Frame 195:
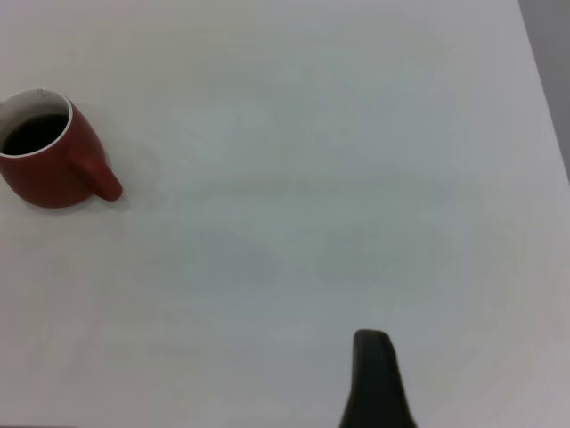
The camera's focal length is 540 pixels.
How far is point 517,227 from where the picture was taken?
546 millimeters.
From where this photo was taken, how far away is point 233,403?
462 millimeters.
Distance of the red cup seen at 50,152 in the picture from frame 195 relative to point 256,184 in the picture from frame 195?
200 millimeters.
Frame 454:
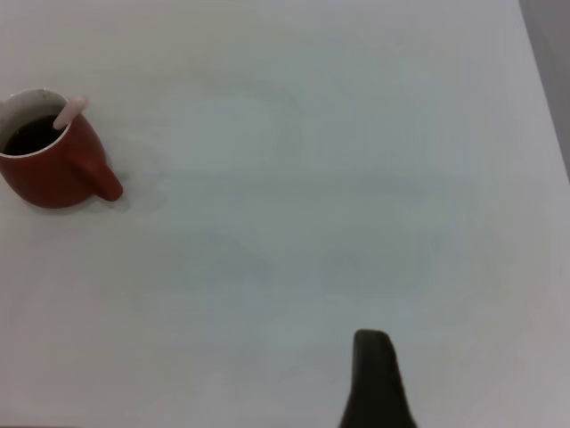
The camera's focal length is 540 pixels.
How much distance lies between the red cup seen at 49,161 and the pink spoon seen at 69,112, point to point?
49 millimeters.
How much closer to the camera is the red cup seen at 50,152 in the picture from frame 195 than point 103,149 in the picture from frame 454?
80 millimeters.
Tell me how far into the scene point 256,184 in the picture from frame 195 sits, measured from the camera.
572 millimeters.
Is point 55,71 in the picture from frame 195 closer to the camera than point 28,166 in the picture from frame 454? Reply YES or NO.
NO.
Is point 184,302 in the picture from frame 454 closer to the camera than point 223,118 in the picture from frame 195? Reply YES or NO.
YES.
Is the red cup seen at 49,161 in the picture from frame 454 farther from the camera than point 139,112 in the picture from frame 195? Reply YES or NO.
NO.
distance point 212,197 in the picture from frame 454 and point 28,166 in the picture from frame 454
173 millimeters.
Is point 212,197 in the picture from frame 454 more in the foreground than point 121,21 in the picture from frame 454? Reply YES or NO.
YES.
